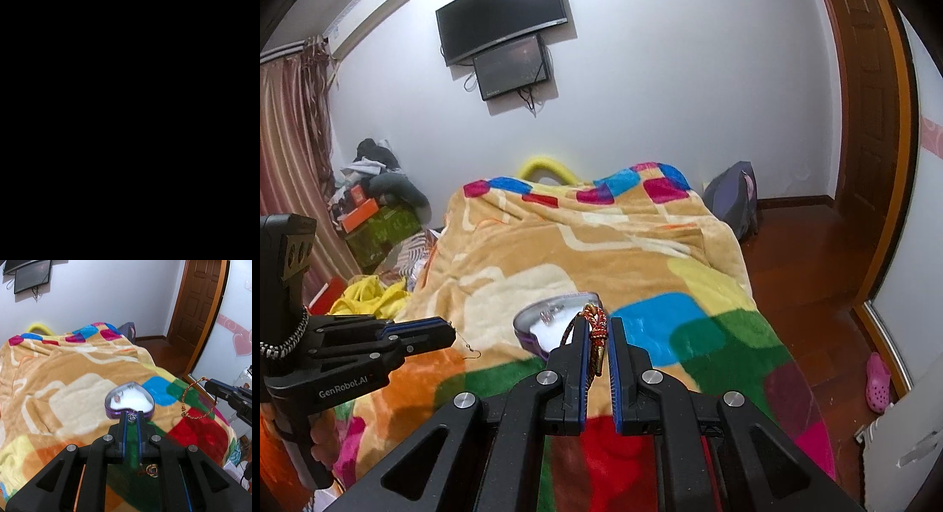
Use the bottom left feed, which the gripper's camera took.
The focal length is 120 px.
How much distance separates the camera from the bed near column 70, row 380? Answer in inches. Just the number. 11.5
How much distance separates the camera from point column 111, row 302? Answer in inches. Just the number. 47.1
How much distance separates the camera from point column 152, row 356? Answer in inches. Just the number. 63.4
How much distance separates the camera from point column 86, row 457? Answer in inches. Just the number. 2.5
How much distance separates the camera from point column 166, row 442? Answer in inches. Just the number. 2.8
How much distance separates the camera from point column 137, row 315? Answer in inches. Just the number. 59.8
